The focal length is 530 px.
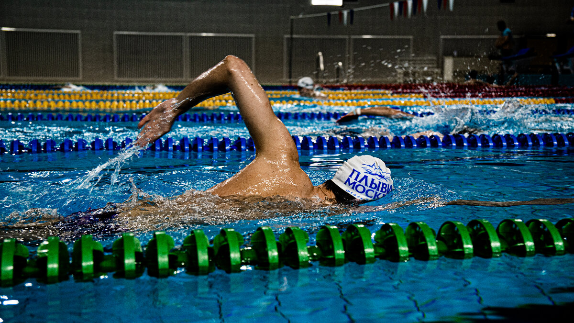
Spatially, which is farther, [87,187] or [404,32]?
[404,32]

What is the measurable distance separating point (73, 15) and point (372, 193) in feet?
54.6

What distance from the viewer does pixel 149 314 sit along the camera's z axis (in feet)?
5.61

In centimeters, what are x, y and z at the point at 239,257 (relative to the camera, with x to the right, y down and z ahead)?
(-19, 38, 209)

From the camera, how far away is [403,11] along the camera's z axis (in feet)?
37.3

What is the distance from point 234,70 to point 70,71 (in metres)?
16.4

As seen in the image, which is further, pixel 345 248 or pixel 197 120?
pixel 197 120

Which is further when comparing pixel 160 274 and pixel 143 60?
pixel 143 60

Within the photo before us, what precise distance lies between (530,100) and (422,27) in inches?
375

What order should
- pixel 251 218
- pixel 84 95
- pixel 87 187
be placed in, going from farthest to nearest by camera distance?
1. pixel 84 95
2. pixel 87 187
3. pixel 251 218

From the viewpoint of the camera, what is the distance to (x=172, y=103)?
264cm

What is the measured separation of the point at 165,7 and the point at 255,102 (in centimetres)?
1606

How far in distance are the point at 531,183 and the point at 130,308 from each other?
3.19m

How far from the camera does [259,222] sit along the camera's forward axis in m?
2.57

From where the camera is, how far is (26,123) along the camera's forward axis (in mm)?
7215

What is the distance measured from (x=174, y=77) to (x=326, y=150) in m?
13.1

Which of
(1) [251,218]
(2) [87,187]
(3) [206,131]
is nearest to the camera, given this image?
(1) [251,218]

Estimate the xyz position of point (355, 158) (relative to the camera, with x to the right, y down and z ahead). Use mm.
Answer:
(366, -18, 2832)

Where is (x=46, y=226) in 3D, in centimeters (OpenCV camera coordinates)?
(-107, 29, 235)

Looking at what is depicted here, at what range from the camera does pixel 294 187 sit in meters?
2.63

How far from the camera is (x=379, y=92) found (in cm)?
1266

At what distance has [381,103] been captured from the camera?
32.8 feet

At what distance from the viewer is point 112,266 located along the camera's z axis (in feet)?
6.68
